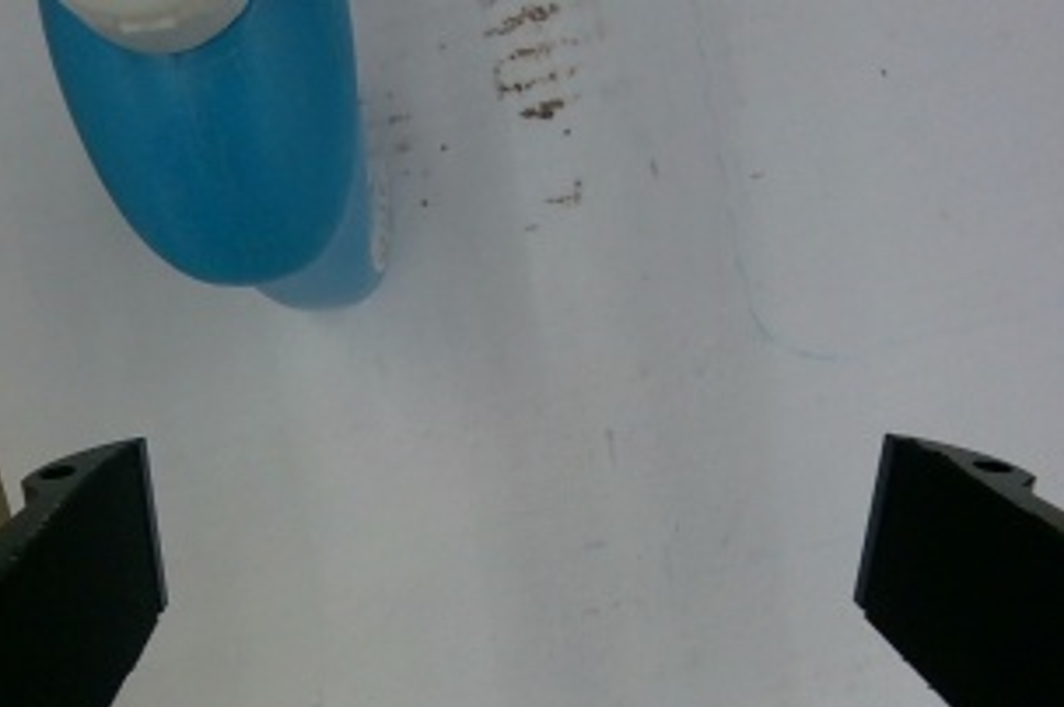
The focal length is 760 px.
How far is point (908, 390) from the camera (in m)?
0.297
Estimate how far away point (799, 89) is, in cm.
28.5
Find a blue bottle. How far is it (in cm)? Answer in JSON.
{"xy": [208, 85], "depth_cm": 11.5}
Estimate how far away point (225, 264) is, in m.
0.141
